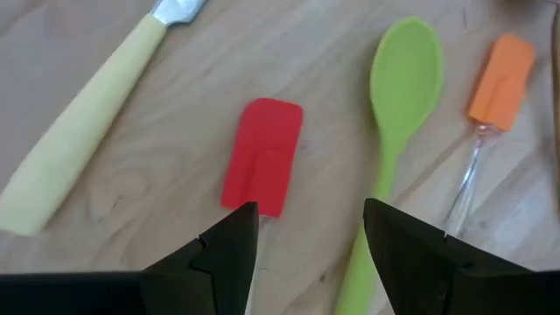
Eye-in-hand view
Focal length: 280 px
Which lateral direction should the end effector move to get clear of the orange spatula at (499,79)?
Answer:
left
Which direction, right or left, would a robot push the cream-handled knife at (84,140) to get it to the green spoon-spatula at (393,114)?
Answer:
right
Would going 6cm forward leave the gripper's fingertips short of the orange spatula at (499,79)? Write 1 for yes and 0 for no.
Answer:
1
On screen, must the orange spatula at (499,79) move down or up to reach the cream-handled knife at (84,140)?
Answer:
down
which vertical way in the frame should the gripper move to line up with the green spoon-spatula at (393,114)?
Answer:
up
